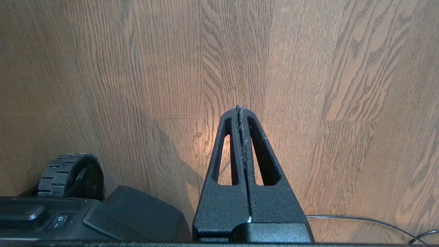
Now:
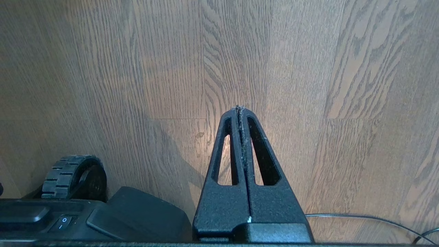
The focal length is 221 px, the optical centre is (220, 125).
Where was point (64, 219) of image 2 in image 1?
[60, 218]
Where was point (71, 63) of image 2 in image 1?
[70, 61]
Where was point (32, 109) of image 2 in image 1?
[29, 106]
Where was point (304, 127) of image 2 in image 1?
[302, 128]
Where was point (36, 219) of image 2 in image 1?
[32, 217]
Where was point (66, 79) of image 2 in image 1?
[64, 77]
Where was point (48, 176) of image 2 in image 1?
[44, 174]
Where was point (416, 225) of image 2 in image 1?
[411, 227]
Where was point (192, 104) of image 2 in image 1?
[190, 103]
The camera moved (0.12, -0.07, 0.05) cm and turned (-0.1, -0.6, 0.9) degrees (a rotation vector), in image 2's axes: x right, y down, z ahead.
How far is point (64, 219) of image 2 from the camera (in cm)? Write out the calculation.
Match in image 1: (60, 218)
Lens distortion: small
With the camera's turn undone = (60, 218) rotated by (0.1, 0.6, -0.9) degrees = (65, 219)
Shift in x = 65 - 64 = 1 px, too small to triangulate
Estimated depth ≈ 33.6 cm
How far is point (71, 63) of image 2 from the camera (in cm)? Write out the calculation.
Match in image 1: (70, 61)
Lens distortion: small
With the camera's turn undone = (70, 61) rotated by (0.1, 0.6, -0.9) degrees = (72, 63)
Shift in x = 72 - 71 = 1 px, too small to triangulate
Estimated depth ≈ 43.9 cm
